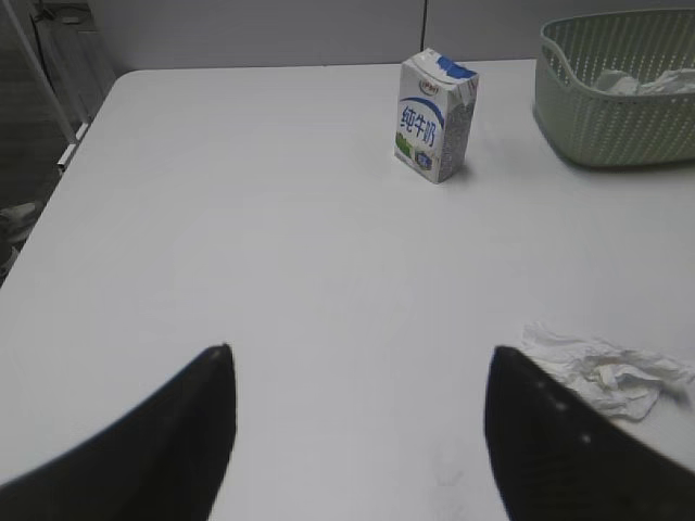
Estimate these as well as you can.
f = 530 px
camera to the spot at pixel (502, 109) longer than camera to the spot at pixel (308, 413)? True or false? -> True
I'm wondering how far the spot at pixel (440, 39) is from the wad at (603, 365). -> 45 cm
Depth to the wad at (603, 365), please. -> 37 cm
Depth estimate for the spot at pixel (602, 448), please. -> 8 cm
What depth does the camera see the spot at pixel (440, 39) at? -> 66 cm
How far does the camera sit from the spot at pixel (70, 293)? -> 44 cm
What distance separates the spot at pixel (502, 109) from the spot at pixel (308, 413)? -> 41 cm
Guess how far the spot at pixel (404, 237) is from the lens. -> 47 cm
